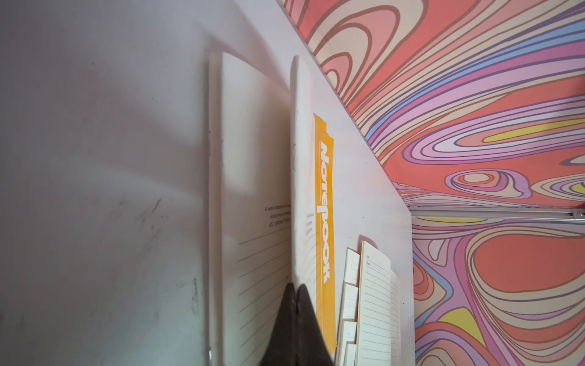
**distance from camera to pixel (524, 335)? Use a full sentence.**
The depth of pixel (524, 335) is 0.568m.

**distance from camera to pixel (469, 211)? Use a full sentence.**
The depth of pixel (469, 211) is 0.720m.

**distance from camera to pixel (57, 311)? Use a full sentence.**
The depth of pixel (57, 311) is 0.066m.

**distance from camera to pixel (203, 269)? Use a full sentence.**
The depth of pixel (203, 269) is 0.106m.

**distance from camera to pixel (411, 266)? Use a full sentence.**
The depth of pixel (411, 266) is 0.680m.

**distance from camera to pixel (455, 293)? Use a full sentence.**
The depth of pixel (455, 293) is 0.676m.

